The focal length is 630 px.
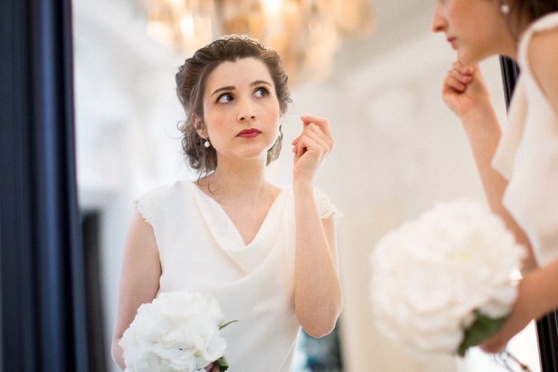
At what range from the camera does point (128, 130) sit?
1.96 meters

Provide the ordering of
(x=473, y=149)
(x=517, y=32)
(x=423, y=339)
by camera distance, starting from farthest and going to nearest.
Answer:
(x=473, y=149) → (x=517, y=32) → (x=423, y=339)

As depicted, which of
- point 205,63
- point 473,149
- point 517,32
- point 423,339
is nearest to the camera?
point 423,339

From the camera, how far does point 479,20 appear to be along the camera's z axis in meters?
1.07

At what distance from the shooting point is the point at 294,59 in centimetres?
188

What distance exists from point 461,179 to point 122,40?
113 cm

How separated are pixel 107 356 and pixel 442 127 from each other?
1.21 meters

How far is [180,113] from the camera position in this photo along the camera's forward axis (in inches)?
75.9

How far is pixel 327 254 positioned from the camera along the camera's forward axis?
1.48m

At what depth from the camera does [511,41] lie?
3.50 feet

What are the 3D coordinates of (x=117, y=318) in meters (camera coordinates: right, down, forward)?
(-0.40, 0.33, 1.58)

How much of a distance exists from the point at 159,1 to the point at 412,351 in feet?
4.85

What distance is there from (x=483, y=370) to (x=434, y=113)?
28.3 inches

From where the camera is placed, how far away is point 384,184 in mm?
1820

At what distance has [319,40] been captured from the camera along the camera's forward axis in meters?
1.88

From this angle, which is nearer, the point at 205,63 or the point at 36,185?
the point at 205,63

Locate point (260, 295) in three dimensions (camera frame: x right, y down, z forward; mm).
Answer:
(-44, 258, 1496)

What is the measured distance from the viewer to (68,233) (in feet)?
6.31

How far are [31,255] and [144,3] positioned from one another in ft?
2.84

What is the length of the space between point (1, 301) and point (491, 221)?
1576 mm

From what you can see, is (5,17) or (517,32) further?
(5,17)

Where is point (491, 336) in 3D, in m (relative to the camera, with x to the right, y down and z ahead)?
(0.30, 0.21, 0.90)
